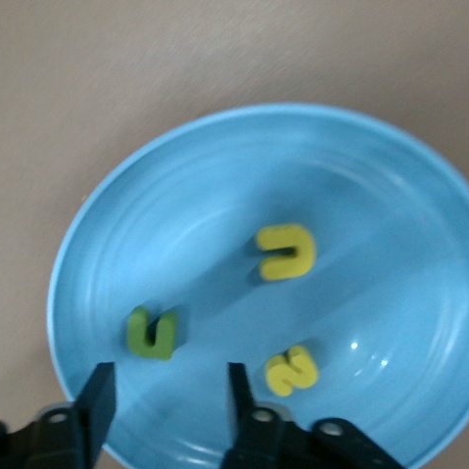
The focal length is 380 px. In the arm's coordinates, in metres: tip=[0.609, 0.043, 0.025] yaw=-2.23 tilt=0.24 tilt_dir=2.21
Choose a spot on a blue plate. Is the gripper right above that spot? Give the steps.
Blue plate: pixel (171, 196)
Spot straight below the gripper: (174, 356)
Gap right in the picture ≈ 0.000 m
Gap up in the picture ≈ 0.076 m
Picture right, in the arm's axes = (cos(yaw), sin(yaw)) = (cos(-2.23), sin(-2.23)) = (-0.612, -0.790)
Picture up, in the arm's axes = (-sin(yaw), cos(yaw)) = (0.790, -0.612)
Move = gap right * picture right + gap up * picture up = 0.000 * (-0.612, -0.790) + 0.076 * (0.790, -0.612) = (0.060, -0.047) m
Target = tip + move = (0.609, 0.043) + (0.060, -0.047) = (0.669, -0.004) m
Distance to move = sqrt(0.060^2 + (-0.047)^2) = 0.076 m
Lined up (within 0.02 m)? 0.076 >= 0.02, so no
